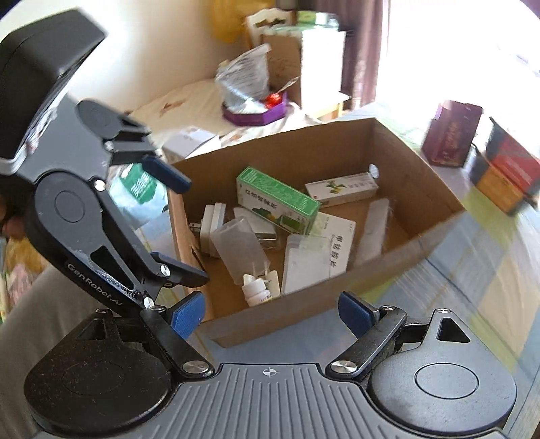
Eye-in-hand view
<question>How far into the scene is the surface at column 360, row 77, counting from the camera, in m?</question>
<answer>1.308 m</answer>
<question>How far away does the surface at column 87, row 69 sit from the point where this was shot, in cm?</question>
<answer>92.6 cm</answer>
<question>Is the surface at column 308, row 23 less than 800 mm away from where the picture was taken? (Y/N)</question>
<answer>N</answer>
